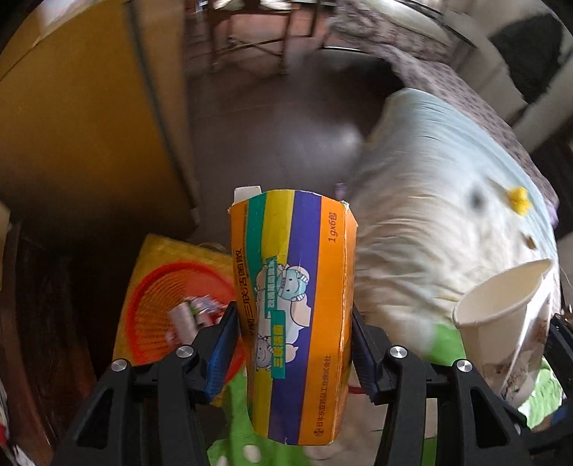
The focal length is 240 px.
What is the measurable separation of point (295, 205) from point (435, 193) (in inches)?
9.46

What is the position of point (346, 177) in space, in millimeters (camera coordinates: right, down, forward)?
(236, -221, 883)

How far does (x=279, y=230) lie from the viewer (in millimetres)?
97

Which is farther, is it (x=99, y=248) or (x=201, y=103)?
(x=201, y=103)

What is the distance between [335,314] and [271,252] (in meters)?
0.036

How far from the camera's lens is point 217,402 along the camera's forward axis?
0.403m

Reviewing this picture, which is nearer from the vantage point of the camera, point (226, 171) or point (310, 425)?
point (310, 425)

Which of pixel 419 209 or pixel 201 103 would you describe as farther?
pixel 201 103

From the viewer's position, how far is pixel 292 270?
0.092 meters

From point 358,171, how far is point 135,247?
74.8 cm

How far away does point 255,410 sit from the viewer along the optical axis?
8.0 centimetres

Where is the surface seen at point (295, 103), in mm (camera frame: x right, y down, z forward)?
(41, -641, 1037)

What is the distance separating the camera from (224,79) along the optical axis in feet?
3.548

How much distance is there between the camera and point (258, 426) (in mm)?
76

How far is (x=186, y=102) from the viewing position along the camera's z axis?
91.5cm

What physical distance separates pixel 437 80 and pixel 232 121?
1203 millimetres

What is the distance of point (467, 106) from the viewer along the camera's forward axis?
869mm

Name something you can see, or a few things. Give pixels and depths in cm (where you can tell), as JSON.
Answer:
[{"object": "striped orange carton", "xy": [296, 312], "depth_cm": 8.7}, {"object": "small yellow scrap", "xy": [519, 200]}, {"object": "pale quilt", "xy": [444, 225], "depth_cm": 23.2}, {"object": "orange basket", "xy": [170, 293], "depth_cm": 40.0}]
